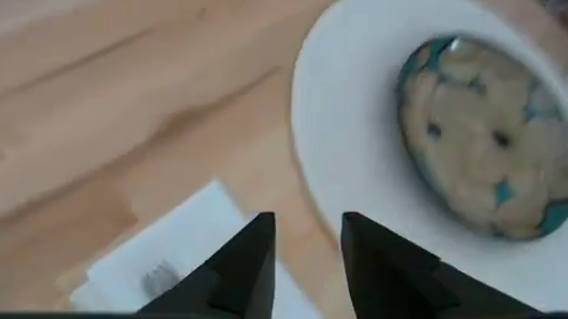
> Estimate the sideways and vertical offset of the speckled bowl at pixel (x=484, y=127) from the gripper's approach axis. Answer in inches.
right: 8.2, then down: 2.1
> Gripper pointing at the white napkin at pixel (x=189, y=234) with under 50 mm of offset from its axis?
no
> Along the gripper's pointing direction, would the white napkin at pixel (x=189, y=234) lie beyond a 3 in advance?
yes
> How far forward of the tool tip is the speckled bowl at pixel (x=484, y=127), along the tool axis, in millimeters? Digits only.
301
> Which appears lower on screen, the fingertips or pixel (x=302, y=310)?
pixel (x=302, y=310)
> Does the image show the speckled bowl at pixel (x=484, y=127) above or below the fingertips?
above
